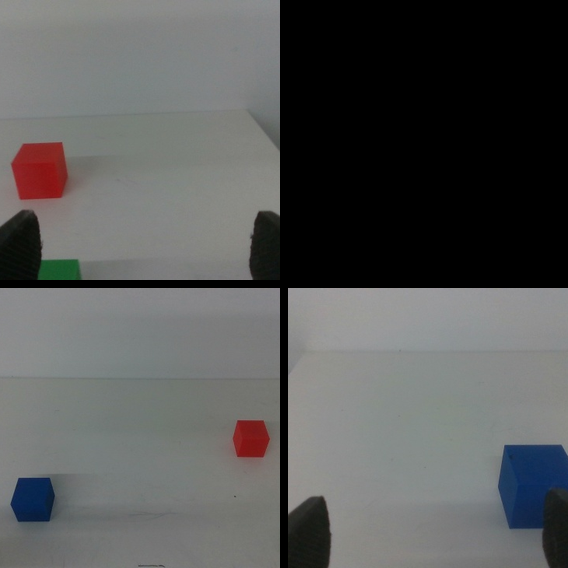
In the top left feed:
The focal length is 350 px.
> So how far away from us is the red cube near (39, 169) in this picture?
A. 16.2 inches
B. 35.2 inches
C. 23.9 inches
A.
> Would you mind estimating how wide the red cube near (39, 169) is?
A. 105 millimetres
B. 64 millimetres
B.
